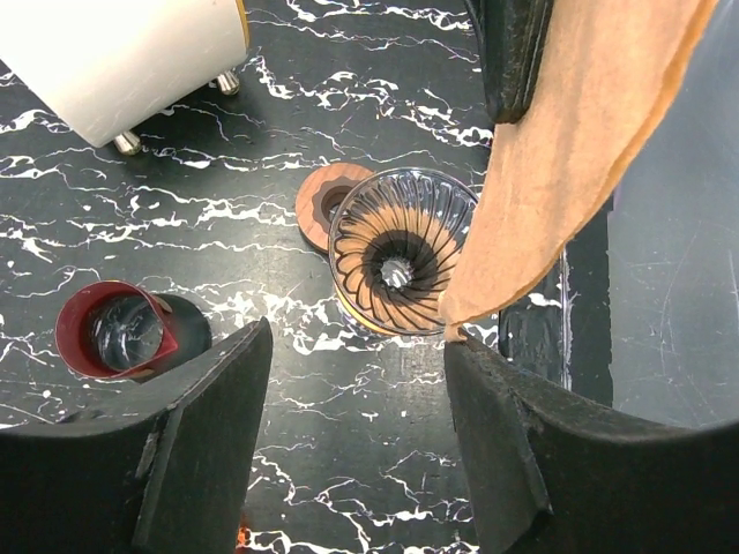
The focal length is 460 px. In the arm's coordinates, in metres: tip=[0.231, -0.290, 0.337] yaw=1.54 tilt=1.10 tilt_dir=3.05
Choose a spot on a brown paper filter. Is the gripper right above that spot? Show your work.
Brown paper filter: at (617, 54)
Spot straight below the gripper: (320, 369)
Offset right in the image ≈ 0.034 m
Offset up in the image ≈ 0.039 m
Image right, in the arm's axes = (cos(yaw), sin(yaw)) = (cos(1.54), sin(1.54)) = (0.031, 1.000)
Image up, in the arm's axes = (-sin(yaw), cos(yaw)) = (-1.000, 0.031)
Move = offset right × image right + offset up × image up = 0.034 × (0.031, 1.000) + 0.039 × (-1.000, 0.031) = (-0.038, 0.035) m
New position = tip + move = (0.231, -0.290) + (-0.038, 0.035) = (0.193, -0.255) m
Distance to move = √((-0.038)² + 0.035²) = 0.052 m
Lined up (within 0.02 m)? 0.052 ≥ 0.02, so no
